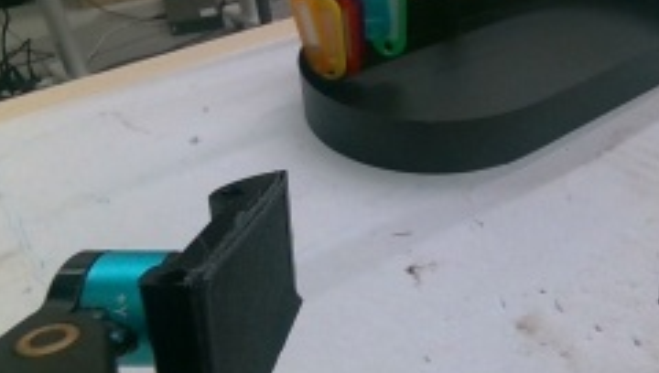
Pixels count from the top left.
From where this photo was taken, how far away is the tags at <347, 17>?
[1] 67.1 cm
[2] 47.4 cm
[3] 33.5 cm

[3] 33.5 cm

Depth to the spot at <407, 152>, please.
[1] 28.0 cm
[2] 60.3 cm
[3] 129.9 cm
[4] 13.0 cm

[1] 28.0 cm

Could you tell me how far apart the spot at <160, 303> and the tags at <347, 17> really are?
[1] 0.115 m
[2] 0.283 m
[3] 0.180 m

[2] 0.283 m

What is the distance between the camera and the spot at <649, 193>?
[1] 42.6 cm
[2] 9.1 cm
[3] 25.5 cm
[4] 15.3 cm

[3] 25.5 cm

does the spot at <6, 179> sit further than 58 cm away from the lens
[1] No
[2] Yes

[1] No

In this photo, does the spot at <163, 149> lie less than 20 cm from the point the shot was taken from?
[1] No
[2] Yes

[1] No

